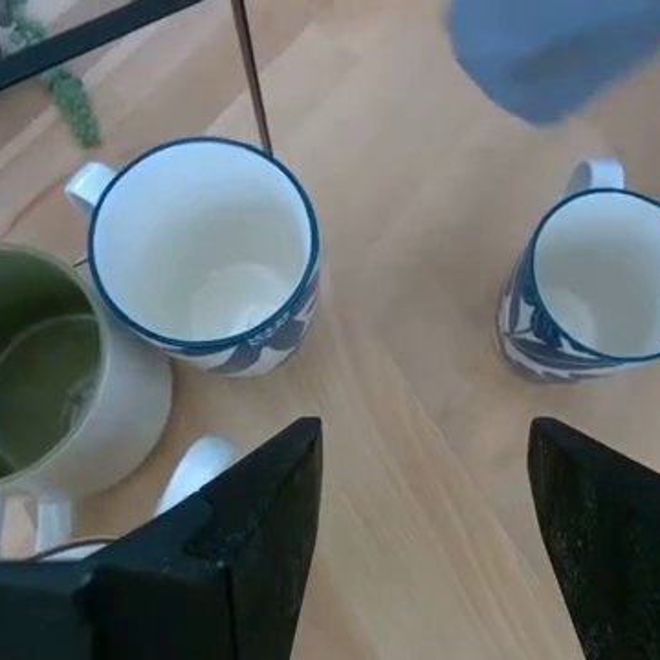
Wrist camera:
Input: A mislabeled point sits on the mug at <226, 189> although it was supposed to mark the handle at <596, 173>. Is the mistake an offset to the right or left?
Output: left
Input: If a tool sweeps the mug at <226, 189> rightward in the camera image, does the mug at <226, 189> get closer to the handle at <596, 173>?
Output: yes
